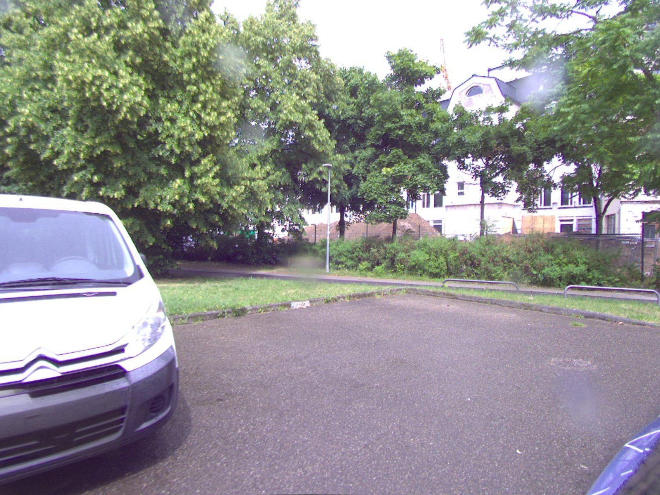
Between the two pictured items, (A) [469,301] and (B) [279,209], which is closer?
(A) [469,301]

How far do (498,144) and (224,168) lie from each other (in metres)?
11.1

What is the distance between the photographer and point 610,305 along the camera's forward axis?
9.10 meters

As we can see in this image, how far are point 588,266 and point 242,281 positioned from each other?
1144 centimetres

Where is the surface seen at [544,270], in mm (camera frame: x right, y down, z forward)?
(7423, 776, 14617)

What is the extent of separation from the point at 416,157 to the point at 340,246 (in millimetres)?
5134

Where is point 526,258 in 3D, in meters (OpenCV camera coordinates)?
(7.17, 0.36, 15.36)

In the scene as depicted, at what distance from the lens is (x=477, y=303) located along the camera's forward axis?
982 centimetres

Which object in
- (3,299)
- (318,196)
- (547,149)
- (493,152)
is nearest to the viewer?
(3,299)

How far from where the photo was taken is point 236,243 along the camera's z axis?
80.4 ft

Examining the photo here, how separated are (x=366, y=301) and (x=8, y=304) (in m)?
7.90

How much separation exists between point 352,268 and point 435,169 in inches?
215

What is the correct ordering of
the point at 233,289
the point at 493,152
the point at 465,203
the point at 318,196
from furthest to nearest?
the point at 465,203, the point at 318,196, the point at 493,152, the point at 233,289

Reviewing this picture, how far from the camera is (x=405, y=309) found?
346 inches

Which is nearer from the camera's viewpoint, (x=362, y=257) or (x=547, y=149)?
(x=547, y=149)

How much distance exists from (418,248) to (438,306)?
27.7 ft

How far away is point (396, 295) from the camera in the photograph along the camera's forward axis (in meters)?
10.8

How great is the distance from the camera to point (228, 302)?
8.48 meters

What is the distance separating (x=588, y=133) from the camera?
13451 millimetres

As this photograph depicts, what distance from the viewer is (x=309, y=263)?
20871 mm

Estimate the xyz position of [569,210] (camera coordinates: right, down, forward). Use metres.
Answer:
(25.16, -3.76, 44.50)

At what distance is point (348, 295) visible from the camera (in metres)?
10.1

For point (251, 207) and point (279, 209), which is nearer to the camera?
point (251, 207)
